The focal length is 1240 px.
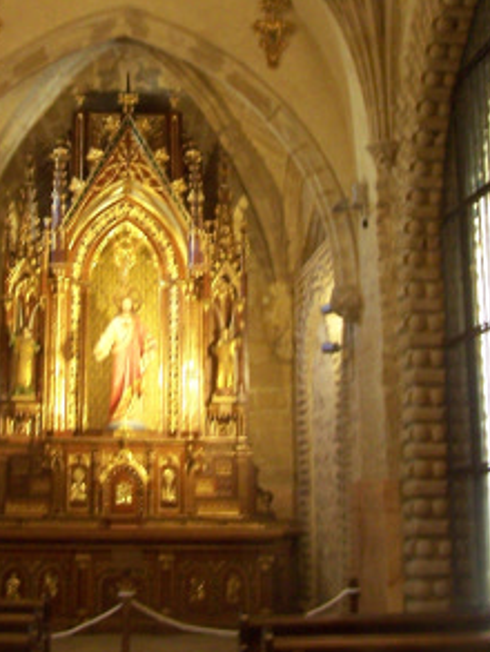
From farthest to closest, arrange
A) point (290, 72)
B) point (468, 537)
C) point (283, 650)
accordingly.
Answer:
point (290, 72) → point (468, 537) → point (283, 650)

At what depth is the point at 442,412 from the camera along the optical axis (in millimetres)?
10468

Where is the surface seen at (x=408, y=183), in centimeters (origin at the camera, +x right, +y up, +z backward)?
(140, 122, -1058)

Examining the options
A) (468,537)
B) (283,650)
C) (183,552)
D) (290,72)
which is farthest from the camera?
(183,552)

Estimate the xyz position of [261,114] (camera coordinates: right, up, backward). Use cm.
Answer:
(18, 225, -1302)

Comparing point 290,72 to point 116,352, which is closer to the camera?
point 290,72

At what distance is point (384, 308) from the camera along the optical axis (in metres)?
11.0

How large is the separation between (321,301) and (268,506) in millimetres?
2925

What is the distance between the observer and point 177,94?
1773 centimetres

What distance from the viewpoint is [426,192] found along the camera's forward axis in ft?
34.6

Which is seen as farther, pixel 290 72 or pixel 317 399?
pixel 317 399

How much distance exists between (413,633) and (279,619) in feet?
2.84

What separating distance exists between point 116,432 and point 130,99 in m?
4.66

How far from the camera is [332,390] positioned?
1516cm

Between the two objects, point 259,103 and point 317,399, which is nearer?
point 259,103

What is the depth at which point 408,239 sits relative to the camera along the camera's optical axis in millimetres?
10554

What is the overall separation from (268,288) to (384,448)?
7078mm

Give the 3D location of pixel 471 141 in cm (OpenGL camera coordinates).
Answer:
(183, 150, -1000)

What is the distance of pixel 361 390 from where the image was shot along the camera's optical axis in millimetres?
11919

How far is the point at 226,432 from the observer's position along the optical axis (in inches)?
652

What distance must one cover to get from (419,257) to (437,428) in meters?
1.44

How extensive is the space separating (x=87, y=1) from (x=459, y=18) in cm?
470

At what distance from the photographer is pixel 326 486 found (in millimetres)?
15625
